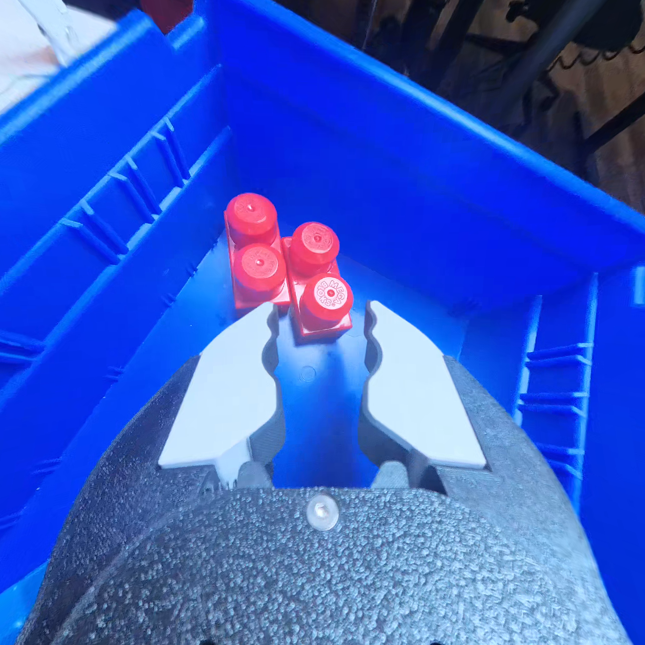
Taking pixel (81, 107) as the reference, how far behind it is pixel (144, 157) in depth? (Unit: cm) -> 2.4 cm
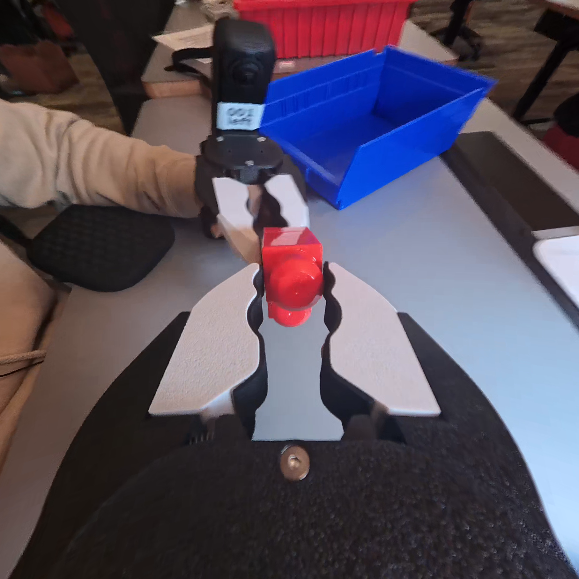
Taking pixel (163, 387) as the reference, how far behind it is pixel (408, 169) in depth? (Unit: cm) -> 34.2 cm
